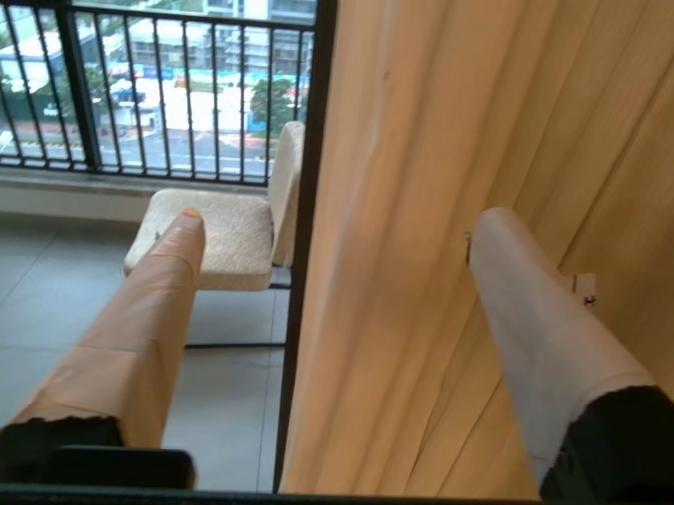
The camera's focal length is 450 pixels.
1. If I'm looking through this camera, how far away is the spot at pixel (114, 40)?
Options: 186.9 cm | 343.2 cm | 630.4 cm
186.9 cm
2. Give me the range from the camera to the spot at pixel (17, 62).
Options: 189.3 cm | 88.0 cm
189.3 cm
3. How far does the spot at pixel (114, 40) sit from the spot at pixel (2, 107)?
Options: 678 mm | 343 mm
678 mm
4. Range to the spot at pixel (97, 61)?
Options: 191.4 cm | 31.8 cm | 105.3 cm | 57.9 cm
191.4 cm
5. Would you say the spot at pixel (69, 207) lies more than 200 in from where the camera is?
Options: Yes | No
No
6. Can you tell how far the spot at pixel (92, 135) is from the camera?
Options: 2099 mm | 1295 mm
2099 mm
